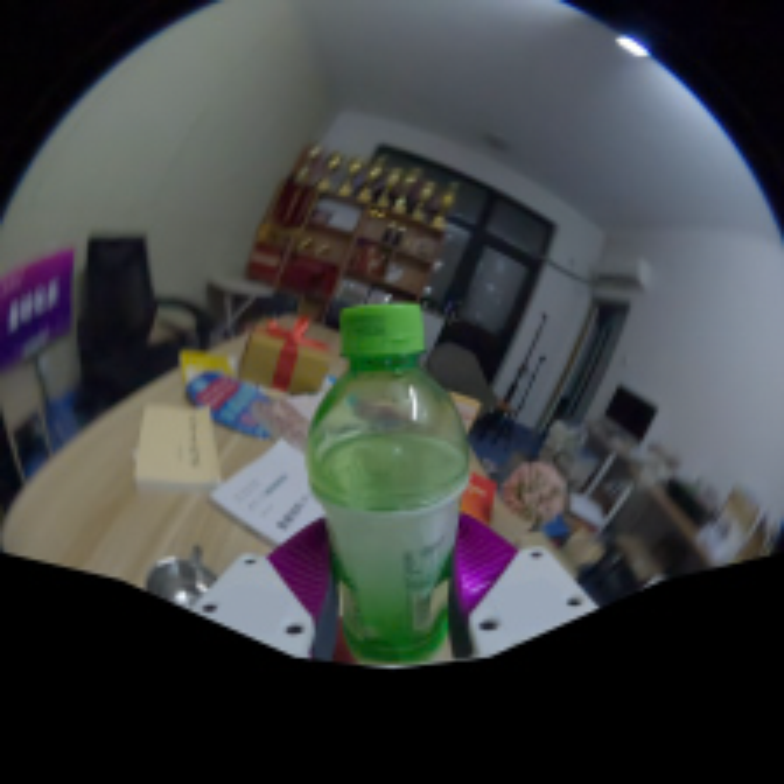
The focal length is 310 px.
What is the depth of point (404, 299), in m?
3.012
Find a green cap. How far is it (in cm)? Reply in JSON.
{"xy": [383, 341], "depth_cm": 8.8}
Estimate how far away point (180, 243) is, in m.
1.449
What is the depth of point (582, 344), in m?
3.289
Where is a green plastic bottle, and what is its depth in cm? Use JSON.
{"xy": [386, 491], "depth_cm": 8.2}
